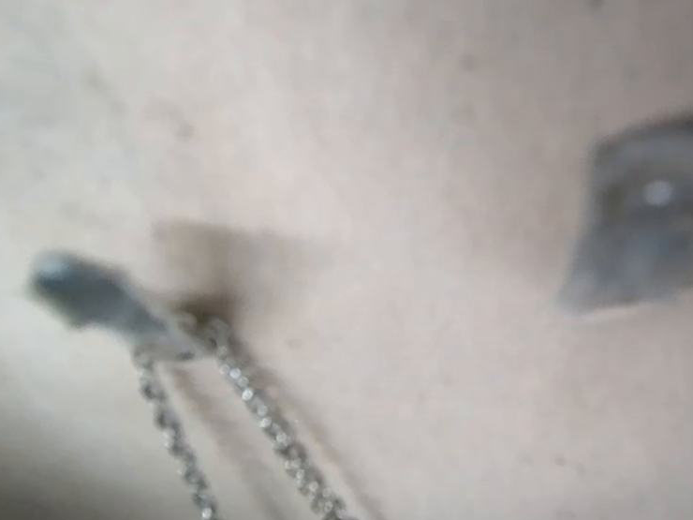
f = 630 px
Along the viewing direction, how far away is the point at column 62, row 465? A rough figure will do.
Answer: 9 cm
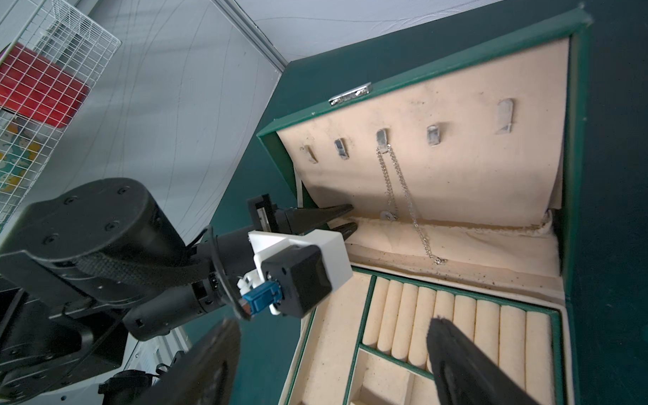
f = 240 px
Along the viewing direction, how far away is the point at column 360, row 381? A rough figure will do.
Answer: 25 cm
